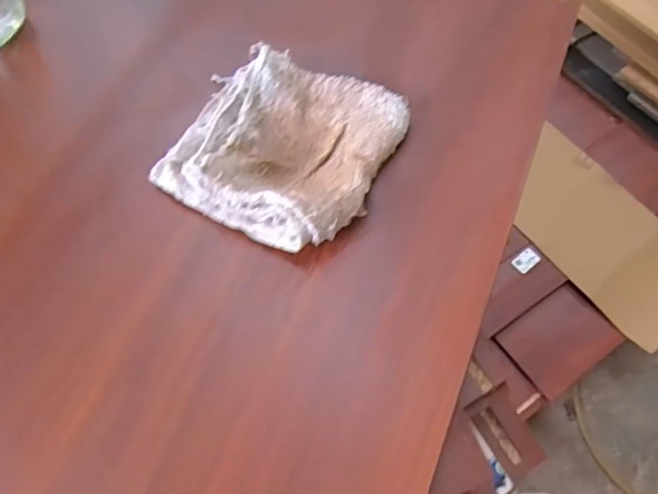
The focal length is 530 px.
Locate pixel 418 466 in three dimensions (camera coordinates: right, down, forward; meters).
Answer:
(0.056, 0.139, 0.332)

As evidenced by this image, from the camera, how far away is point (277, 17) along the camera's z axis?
513 millimetres

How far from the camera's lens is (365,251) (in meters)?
0.395

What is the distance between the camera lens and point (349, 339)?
14.48 inches

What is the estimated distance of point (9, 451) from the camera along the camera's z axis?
34.2 centimetres

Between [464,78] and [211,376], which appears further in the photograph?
[464,78]

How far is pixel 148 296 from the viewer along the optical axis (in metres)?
0.390

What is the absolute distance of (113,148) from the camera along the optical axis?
0.452 meters

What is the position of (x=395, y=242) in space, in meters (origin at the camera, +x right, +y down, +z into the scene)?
(0.050, -0.003, 0.398)

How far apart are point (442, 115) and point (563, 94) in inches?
44.78

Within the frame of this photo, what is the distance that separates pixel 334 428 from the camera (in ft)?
1.126

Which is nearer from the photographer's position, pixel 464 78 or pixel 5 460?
pixel 5 460

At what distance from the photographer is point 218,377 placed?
0.366 m

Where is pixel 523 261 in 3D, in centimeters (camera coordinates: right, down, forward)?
(44.8, 3.2, 120.4)

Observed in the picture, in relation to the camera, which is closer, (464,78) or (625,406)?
(464,78)

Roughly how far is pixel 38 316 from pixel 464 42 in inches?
16.08

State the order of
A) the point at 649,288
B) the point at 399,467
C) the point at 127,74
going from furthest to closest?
the point at 649,288 > the point at 127,74 > the point at 399,467

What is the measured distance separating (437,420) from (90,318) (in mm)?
255

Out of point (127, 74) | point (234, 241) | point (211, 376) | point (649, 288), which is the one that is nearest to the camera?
point (211, 376)

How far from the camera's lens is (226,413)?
35.5 centimetres

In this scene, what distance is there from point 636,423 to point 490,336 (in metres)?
0.412

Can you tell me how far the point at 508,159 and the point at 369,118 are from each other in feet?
0.383

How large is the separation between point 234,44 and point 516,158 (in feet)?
0.919
